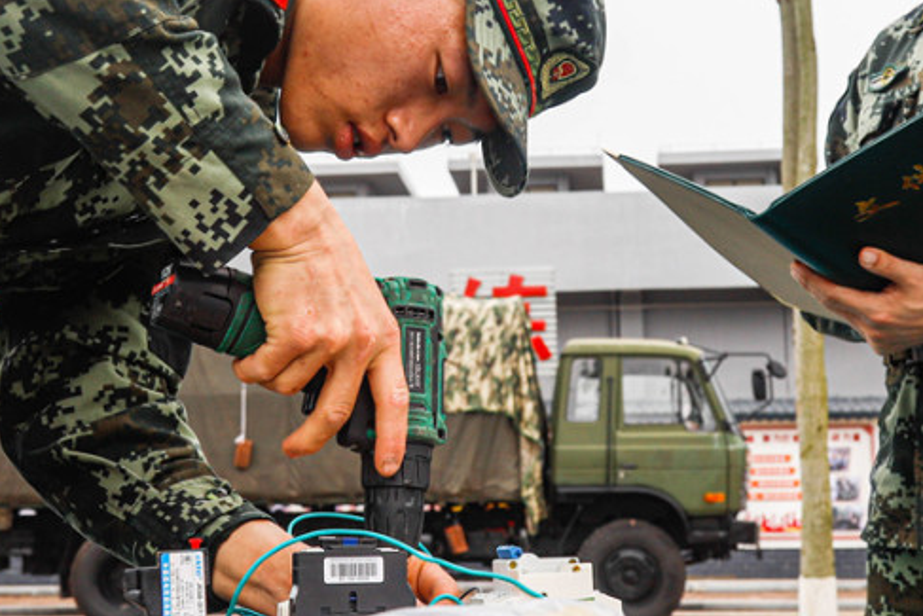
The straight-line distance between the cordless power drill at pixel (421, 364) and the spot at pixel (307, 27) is 0.34 metres.
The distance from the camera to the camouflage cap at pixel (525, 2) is 1.64 metres.
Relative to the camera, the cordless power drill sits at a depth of 1.45 metres.
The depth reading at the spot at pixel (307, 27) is 1.65 metres.
